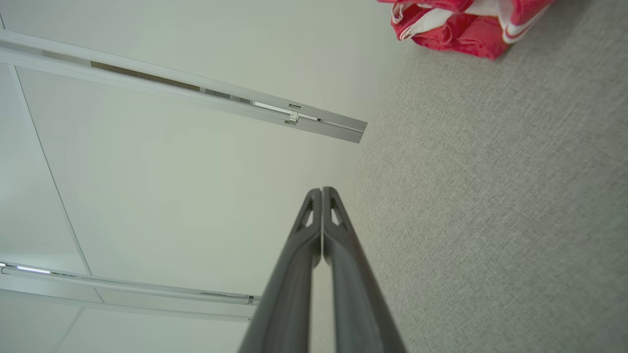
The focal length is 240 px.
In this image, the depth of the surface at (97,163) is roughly 779 millimetres.
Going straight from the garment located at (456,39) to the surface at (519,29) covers 97 millimetres.
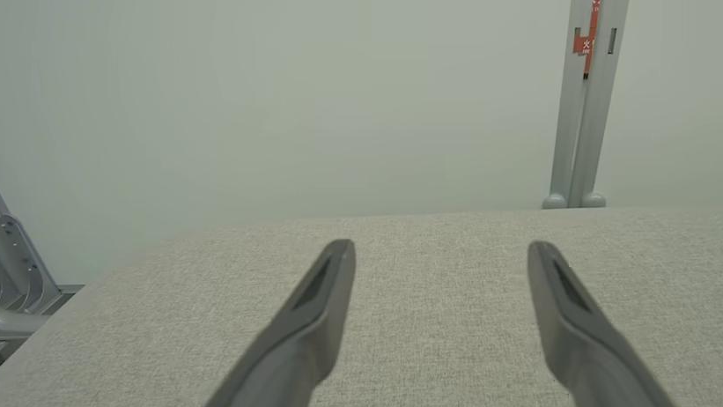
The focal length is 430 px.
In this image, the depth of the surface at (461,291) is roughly 299 millimetres.
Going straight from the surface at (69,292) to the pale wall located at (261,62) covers 643 millimetres.
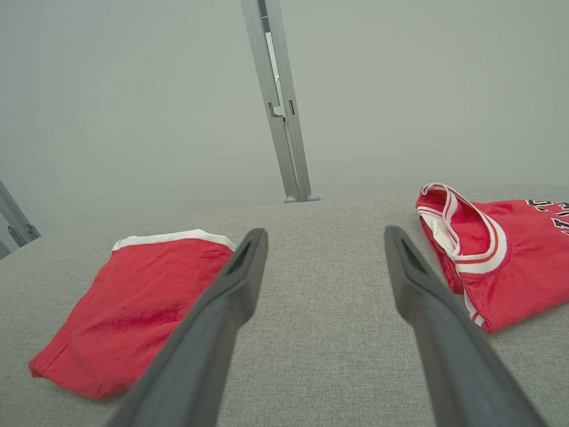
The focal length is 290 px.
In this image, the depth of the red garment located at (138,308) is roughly 286 millimetres.
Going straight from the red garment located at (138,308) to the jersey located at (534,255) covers 390 millimetres.
